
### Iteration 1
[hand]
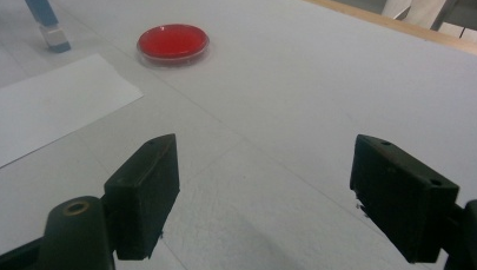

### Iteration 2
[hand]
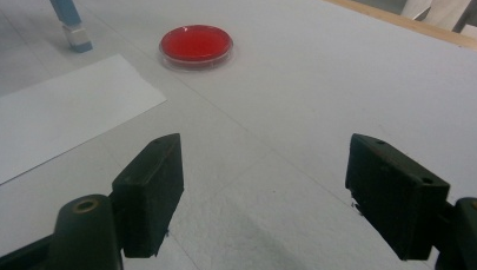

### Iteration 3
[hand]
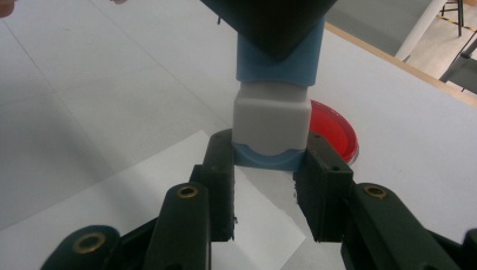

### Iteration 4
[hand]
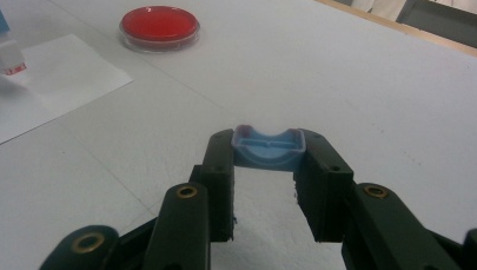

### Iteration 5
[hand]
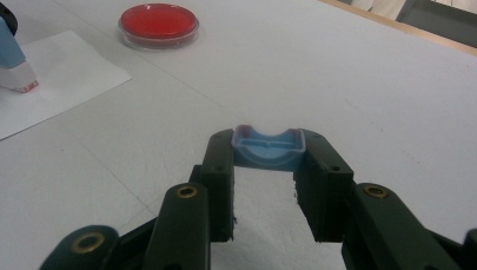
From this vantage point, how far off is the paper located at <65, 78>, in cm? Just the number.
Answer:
20.8
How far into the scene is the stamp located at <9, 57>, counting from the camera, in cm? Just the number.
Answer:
17.1
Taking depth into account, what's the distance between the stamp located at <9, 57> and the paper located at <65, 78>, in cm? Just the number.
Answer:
4.0
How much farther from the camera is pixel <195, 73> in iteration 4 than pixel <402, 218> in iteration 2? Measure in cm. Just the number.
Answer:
16.2
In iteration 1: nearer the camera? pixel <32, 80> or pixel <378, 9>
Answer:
pixel <32, 80>
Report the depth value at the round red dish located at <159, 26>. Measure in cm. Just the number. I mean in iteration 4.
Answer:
26.1
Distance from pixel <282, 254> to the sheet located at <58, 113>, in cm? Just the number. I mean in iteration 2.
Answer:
21.2
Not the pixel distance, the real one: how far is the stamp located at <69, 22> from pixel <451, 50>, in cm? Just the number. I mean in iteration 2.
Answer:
43.1
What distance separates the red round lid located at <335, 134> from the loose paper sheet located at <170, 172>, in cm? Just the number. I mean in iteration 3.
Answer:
13.2
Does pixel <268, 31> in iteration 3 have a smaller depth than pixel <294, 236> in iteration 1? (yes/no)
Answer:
yes
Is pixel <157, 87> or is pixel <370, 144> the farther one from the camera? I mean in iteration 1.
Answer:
pixel <157, 87>
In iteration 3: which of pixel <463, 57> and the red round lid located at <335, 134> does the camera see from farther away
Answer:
pixel <463, 57>
